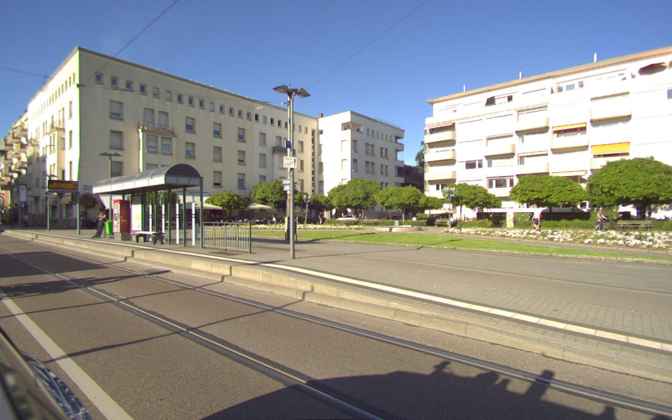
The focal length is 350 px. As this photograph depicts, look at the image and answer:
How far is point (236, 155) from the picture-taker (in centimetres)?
5076

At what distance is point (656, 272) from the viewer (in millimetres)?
8945

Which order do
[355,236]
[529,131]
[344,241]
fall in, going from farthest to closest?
1. [529,131]
2. [355,236]
3. [344,241]

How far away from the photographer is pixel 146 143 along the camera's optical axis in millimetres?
40691

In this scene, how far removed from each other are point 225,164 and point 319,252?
4042 cm

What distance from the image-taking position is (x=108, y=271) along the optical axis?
9752mm

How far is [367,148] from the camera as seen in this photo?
208 ft

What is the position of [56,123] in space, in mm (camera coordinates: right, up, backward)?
(-33561, 10230, -42793)

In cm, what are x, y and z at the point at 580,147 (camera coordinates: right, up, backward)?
(2962, 700, -4134)

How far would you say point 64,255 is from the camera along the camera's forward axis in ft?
46.1

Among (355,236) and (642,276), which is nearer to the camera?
(642,276)

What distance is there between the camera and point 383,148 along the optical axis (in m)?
66.7

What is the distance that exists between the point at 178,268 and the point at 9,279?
3.80 m

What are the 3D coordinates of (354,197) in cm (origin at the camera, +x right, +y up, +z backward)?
(278, 125, -4179)

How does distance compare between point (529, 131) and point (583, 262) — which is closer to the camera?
point (583, 262)

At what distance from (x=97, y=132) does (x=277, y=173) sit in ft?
80.7

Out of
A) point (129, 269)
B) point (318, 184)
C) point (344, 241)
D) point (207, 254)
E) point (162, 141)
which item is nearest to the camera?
point (129, 269)

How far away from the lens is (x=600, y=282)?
24.3ft

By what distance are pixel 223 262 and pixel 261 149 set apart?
155ft

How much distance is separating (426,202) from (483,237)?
1936 centimetres

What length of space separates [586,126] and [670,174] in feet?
65.9

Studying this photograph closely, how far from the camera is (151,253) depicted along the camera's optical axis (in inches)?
431

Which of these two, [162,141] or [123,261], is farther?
[162,141]
